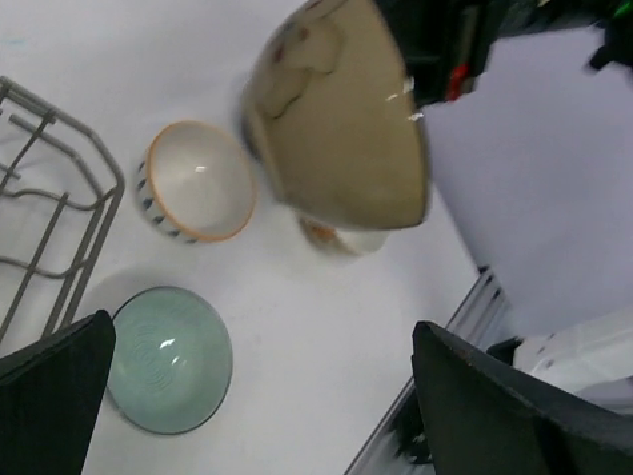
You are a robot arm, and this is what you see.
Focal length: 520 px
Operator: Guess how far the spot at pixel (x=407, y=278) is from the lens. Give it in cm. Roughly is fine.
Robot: 74
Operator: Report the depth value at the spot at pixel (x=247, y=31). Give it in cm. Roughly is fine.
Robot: 65
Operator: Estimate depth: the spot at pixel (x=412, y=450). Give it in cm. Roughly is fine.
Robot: 63
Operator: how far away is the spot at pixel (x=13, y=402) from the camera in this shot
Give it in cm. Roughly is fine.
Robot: 9
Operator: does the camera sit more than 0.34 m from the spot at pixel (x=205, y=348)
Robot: Yep.
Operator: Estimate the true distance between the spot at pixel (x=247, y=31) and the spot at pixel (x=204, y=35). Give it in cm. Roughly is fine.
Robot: 7
